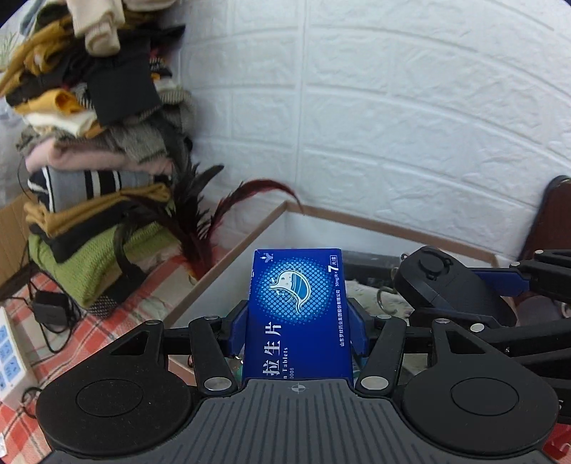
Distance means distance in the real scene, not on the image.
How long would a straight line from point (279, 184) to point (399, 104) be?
Best guess: 173mm.

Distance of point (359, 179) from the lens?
Close to 312mm.

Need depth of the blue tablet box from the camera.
Depth: 130mm.

